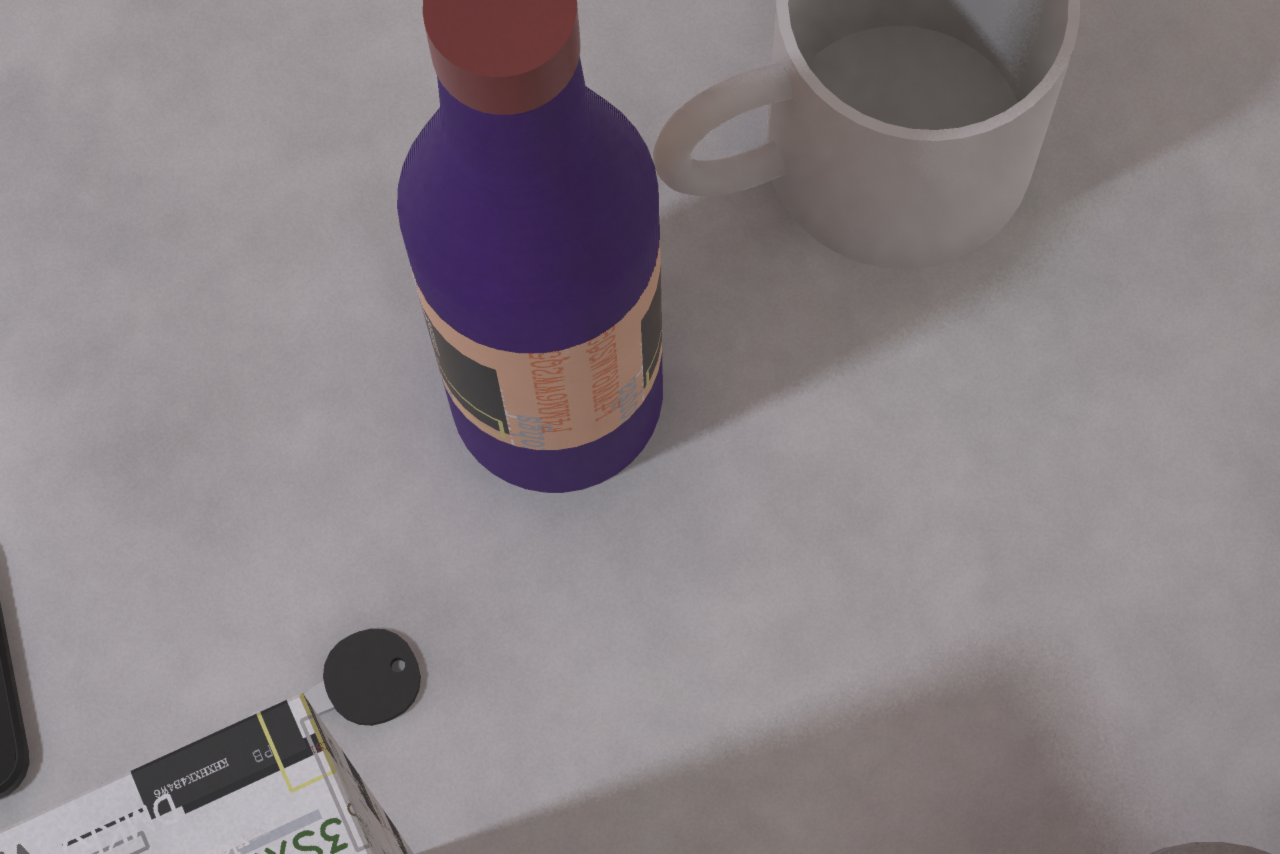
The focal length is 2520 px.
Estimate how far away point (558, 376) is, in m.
0.605
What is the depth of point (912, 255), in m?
0.706
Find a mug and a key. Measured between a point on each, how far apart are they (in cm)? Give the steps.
Mug: pixel (899, 81), depth: about 73.0 cm
Key: pixel (367, 678), depth: about 67.9 cm
Gap across the image: about 22.5 cm
Depth gap = 73.0 - 67.9 = 5.1 cm
Total distance = sqrt(gap across the image^2 + depth gap^2) = sqrt(22.5^2 + 5.1^2) = 23.1 cm
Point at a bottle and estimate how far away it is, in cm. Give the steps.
Position in the image: (534, 248)
Edge pixels: (406, 248), (659, 242)
Size in the image = sqrt((659 - 406)^2 + (248 - 242)^2) = 253 px
Actual size: about 5.8 cm
Distance from the camera = focal length * actual size / size in the image = 2520 * 5.8 / 253 = 57.8 cm
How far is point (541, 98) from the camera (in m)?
0.496
